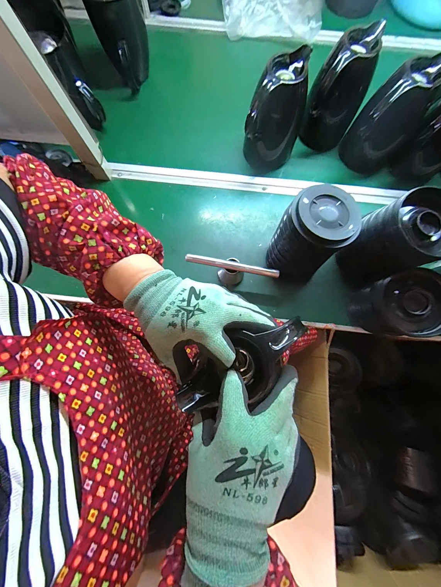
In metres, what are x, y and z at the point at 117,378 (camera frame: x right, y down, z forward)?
(-0.118, 0.097, 0.264)

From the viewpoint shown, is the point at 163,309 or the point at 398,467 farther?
the point at 398,467

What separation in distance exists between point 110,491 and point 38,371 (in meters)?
0.127

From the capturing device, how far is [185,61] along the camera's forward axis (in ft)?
2.446

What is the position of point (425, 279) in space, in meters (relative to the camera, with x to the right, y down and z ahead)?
(0.374, -0.026, 0.422)

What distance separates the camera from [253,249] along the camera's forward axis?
0.572 m

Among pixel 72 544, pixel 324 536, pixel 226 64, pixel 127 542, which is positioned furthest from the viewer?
pixel 226 64

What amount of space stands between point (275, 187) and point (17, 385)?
629 millimetres

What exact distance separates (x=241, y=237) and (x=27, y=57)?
0.471 metres

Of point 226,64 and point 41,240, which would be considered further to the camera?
point 226,64

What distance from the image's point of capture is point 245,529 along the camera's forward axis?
0.172 m

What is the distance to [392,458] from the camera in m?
0.624

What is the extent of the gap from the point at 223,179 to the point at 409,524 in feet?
3.272

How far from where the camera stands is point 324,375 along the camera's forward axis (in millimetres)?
545

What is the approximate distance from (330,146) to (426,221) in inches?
15.32

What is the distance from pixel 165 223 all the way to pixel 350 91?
0.532 m

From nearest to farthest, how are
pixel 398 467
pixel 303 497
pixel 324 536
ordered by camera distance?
1. pixel 303 497
2. pixel 324 536
3. pixel 398 467

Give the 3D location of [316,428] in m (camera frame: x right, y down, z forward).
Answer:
(0.221, 0.311, 0.531)

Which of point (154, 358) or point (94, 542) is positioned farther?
point (154, 358)

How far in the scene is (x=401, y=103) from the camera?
19.50 inches

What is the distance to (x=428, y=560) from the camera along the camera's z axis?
0.637m

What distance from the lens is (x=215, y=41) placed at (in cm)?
72.9

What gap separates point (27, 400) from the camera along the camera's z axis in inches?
7.39
